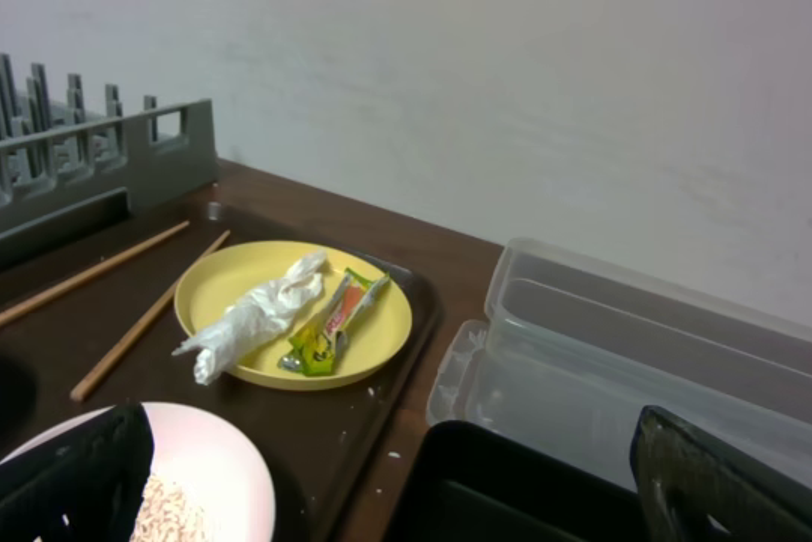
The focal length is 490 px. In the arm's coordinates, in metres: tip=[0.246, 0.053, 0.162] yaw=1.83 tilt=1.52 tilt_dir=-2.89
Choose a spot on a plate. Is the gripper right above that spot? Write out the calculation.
Plate: at (236, 268)
Spot straight below the gripper: below the picture
Gap right in the picture ~ -0.112 m
Gap up in the picture ~ 0.312 m
Picture right, in the arm's axes = (cos(yaw), sin(yaw)) = (cos(1.83), sin(1.83)) = (-0.256, 0.967)
Picture up, in the arm's axes = (-sin(yaw), cos(yaw)) = (-0.967, -0.256)
Move = gap right * picture right + gap up * picture up = -0.112 * (-0.256, 0.967) + 0.312 * (-0.967, -0.256) = (-0.273, -0.188) m
New position = tip + move = (0.246, 0.053) + (-0.273, -0.188) = (-0.027, -0.135) m
Length of the move = sqrt((-0.273)**2 + (-0.188)**2) = 0.331 m
Lined up (within 0.02 m)? 0.331 >= 0.02, so no
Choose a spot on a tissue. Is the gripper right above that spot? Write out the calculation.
Tissue: at (257, 318)
Spot straight below the gripper: below the picture
Gap right in the picture ~ -0.076 m
Gap up in the picture ~ 0.234 m
Picture right, in the arm's axes = (cos(yaw), sin(yaw)) = (cos(1.83), sin(1.83)) = (-0.256, 0.967)
Picture up, in the arm's axes = (-sin(yaw), cos(yaw)) = (-0.967, -0.256)
Move = gap right * picture right + gap up * picture up = -0.076 * (-0.256, 0.967) + 0.234 * (-0.967, -0.256) = (-0.207, -0.133) m
New position = tip + move = (0.246, 0.053) + (-0.207, -0.133) = (0.039, -0.080) m
Length of the move = sqrt((-0.207)**2 + (-0.133)**2) = 0.246 m
Lined up (within 0.02 m)? 0.246 >= 0.02, so no
